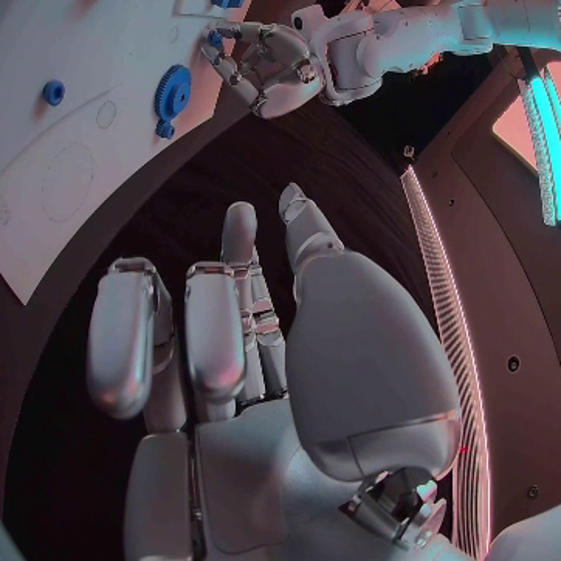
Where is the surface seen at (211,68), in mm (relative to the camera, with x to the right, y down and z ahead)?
(-116, -266, 257)

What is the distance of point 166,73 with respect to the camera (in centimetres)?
18.1

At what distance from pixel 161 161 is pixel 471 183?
260.9 cm

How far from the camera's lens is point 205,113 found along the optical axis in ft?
1.101

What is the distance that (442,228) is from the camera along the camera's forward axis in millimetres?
1794

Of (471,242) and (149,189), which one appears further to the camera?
(471,242)

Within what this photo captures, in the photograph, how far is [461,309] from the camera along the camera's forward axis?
134.7cm

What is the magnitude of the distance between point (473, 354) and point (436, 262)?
91.4 cm

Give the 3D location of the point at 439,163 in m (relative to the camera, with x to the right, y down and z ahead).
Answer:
(2.058, -1.241, 2.056)

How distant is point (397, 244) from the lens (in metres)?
1.680

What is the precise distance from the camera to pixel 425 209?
210.1cm

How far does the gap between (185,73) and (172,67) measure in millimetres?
19

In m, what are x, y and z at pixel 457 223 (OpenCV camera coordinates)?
(1.795, -0.462, 1.603)

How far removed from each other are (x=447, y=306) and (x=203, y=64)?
2.097 meters

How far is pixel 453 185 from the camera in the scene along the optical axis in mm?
1762

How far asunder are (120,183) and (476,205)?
2491 mm

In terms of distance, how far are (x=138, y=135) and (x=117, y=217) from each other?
10.5 cm

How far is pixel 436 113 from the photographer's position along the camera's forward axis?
2081 millimetres

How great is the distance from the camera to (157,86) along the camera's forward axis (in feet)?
0.593
